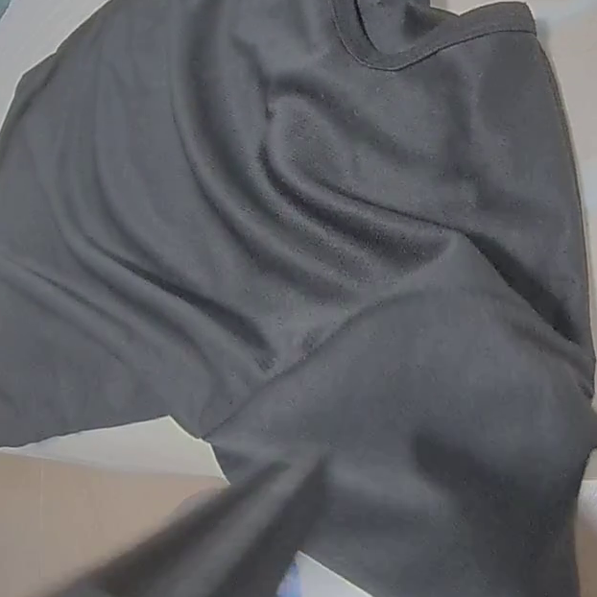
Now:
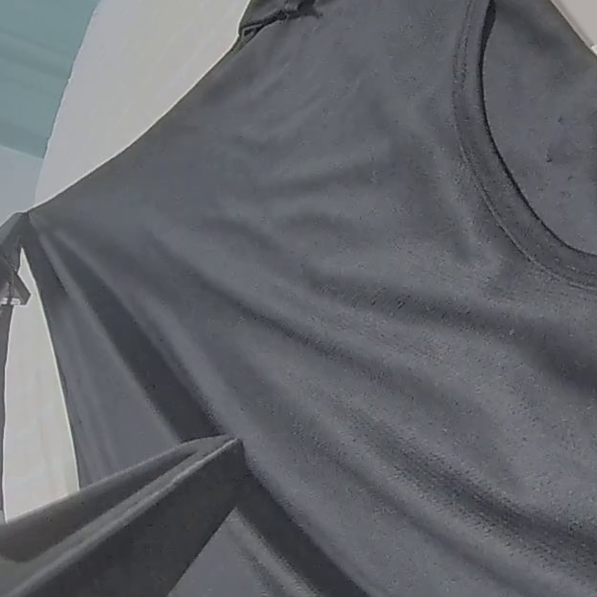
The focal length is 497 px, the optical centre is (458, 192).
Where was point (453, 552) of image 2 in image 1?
[240, 245]
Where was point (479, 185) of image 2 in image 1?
[335, 12]
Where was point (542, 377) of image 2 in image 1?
[331, 122]
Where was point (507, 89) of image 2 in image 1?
out of view
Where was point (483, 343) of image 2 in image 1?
[303, 104]
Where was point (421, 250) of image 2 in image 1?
[286, 51]
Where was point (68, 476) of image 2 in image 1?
out of view
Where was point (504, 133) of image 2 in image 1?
out of view
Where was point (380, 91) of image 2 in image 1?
out of view
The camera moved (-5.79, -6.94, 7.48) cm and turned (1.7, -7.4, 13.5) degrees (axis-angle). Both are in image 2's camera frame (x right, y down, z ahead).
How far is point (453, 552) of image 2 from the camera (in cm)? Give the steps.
Match in image 1: (240, 245)
Lens distortion: too large to triangulate
Depth ≈ 14.1 cm
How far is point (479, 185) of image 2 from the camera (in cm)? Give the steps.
Match in image 1: (335, 12)
Lens distortion: too large to triangulate
Depth ≈ 18.0 cm
